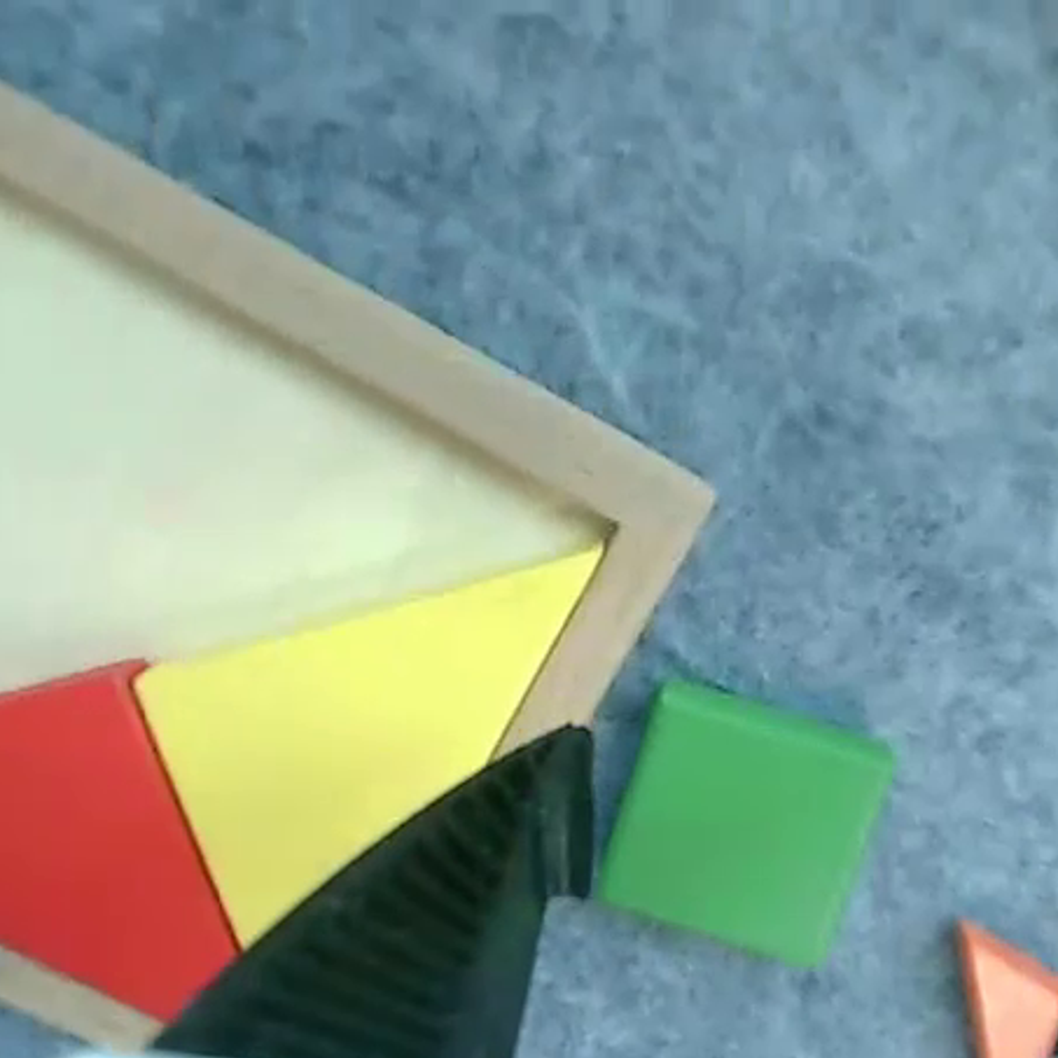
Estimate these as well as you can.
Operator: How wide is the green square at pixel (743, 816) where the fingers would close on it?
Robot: about 3.6 cm
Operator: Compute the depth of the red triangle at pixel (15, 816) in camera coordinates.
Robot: about 15.2 cm
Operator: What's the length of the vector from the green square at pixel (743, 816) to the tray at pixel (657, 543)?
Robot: about 4.2 cm
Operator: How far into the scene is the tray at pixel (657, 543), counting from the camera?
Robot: about 14.5 cm
